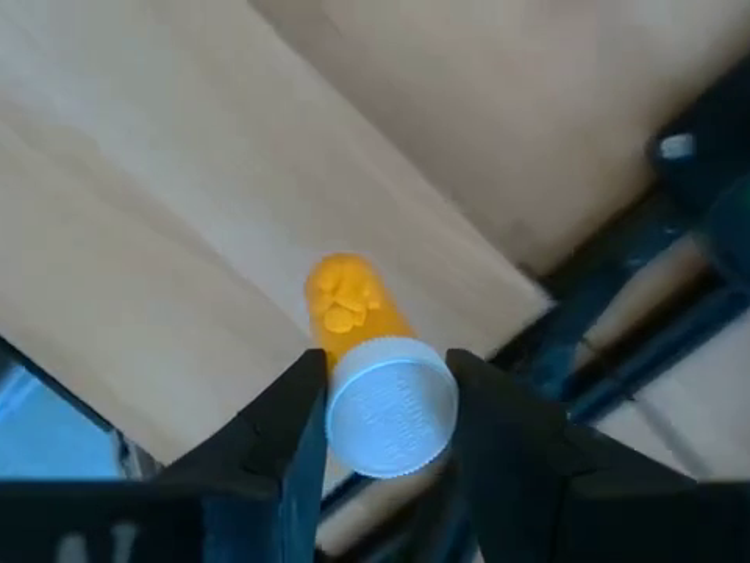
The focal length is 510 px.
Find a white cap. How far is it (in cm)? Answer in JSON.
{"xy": [394, 396], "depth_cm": 8.7}
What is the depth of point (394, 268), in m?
0.226
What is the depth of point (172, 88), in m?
0.203
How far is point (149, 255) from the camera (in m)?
0.231
